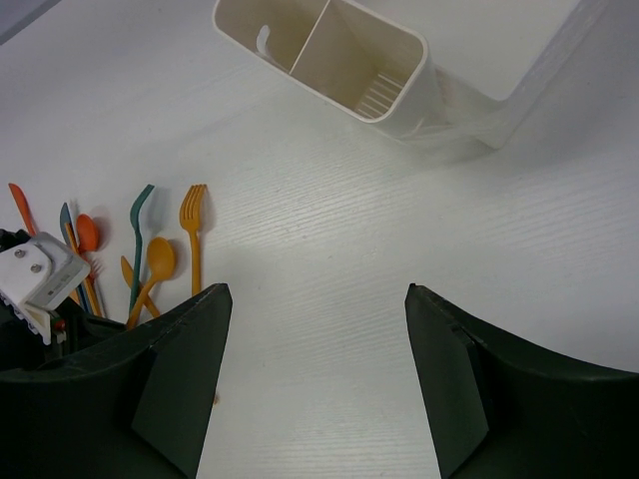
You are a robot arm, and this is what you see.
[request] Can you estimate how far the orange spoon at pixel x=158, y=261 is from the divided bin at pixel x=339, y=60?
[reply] 0.270 metres
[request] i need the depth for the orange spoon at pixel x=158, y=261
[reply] 0.395 metres
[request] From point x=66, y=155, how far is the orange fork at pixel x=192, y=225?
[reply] 0.226 metres
